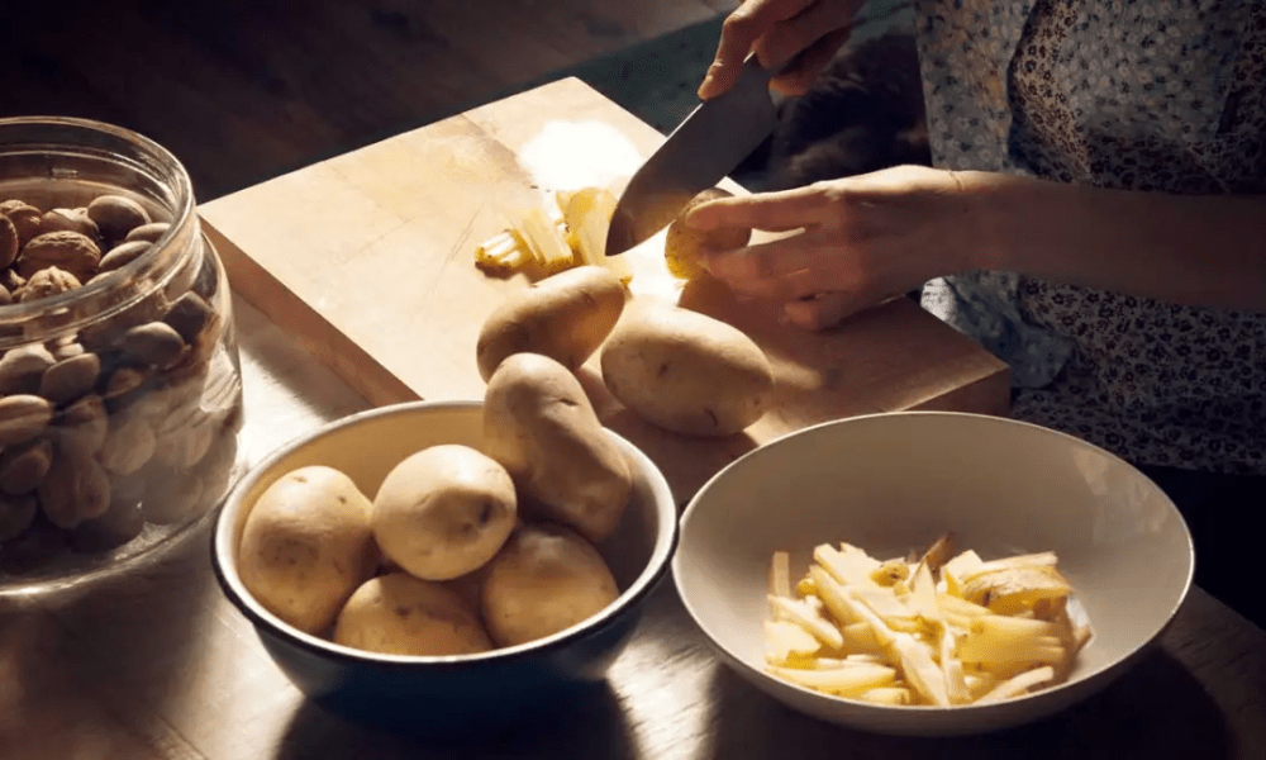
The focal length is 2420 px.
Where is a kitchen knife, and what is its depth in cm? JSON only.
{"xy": [695, 156], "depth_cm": 138.8}
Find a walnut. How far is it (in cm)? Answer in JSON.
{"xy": [60, 255], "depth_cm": 113.0}
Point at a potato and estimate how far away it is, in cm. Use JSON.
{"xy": [555, 445], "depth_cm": 104.5}
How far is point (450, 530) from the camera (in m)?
0.997
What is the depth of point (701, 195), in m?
1.398
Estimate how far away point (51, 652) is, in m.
1.100
